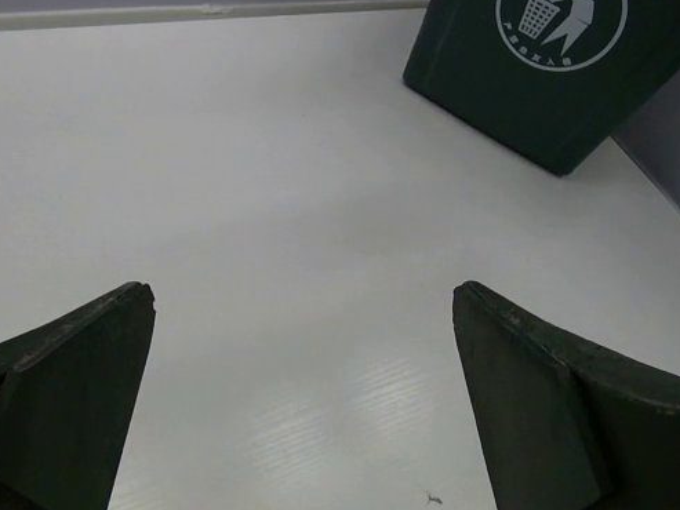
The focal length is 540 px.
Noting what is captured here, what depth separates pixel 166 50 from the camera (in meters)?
0.64

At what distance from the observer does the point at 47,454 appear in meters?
0.09

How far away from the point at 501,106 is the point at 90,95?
0.48 m

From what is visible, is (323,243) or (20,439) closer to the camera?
(20,439)

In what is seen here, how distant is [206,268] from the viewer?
494 millimetres

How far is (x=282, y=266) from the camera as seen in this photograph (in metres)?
0.52

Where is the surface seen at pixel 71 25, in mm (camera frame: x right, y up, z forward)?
(-327, 279, 631)

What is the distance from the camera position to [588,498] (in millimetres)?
79

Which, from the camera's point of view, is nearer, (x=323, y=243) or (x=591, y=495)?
(x=591, y=495)

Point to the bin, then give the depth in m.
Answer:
(528, 87), 0.622 m

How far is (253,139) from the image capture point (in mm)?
596

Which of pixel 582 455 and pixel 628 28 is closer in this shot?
pixel 582 455

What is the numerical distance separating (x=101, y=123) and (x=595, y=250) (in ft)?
1.89

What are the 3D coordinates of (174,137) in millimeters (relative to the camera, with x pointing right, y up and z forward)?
(-178, 127, 568)

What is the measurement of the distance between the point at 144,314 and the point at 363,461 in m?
0.34

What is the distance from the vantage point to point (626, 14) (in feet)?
1.70

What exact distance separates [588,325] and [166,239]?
17.39 inches

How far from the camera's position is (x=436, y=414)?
0.48 metres
